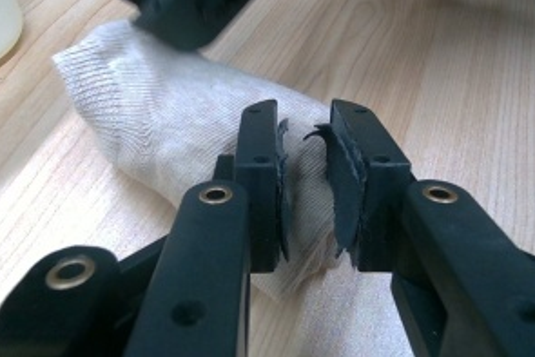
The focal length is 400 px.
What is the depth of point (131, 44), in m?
0.105
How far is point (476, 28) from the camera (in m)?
0.188
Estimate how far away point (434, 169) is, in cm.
14.0
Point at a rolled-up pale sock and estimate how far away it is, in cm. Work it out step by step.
Pixel: (162, 100)
Opposite edges: (163, 196), (263, 79)
Size in pixels = sqrt((263 - 163)^2 + (196 - 79)^2) = 154 px
Actual size: about 4.2 cm
Depth = focal length * actual size / size in pixels = 400 * 4.2 / 154 = 10.9 cm
